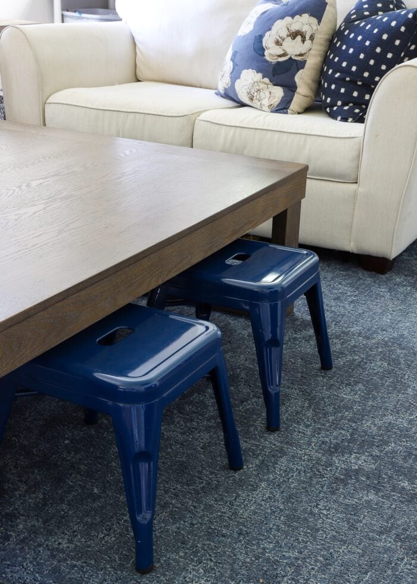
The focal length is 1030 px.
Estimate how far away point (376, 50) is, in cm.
273.5
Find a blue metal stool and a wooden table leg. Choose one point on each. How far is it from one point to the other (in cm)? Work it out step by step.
Blue metal stool: pixel (257, 296), depth ≈ 202.2 cm
Wooden table leg: pixel (286, 232), depth ≈ 232.9 cm
Offset in the image plane ≈ 16.6 cm
Depth offset = 232.9 − 202.2 = 30.7 cm
Straight-line distance = √(offset in the image plane² + depth offset²) = √(16.6² + 30.7²) = 34.9 cm
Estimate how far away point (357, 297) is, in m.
2.580
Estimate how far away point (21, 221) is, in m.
1.895
